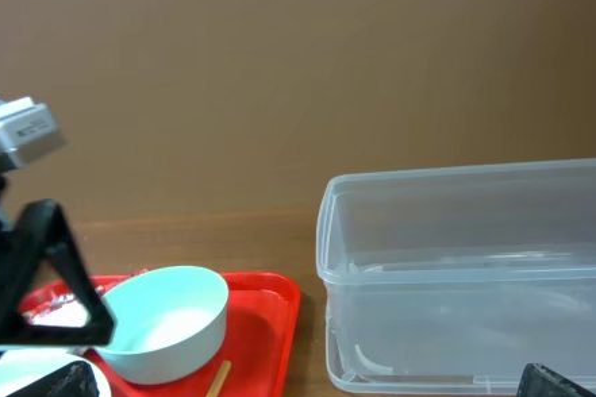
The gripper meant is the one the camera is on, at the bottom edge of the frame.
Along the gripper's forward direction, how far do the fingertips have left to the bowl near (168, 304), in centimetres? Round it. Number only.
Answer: 27
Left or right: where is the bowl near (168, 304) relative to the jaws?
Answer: left
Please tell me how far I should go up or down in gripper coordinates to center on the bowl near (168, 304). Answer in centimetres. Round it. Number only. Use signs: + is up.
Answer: -17
